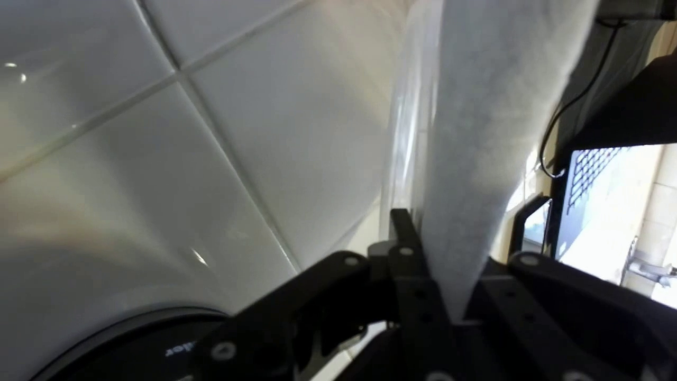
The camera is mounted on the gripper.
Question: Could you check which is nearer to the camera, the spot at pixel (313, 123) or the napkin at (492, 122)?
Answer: the napkin at (492, 122)

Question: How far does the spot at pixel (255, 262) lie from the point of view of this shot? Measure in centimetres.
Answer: approximately 24.1 cm

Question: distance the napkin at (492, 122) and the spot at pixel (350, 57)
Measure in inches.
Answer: approximately 5.8 in

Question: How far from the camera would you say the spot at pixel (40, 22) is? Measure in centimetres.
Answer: approximately 13.7 cm

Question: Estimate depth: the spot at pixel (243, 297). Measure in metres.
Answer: approximately 0.243 m

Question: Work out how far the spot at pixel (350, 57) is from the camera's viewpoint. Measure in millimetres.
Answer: approximately 238 mm

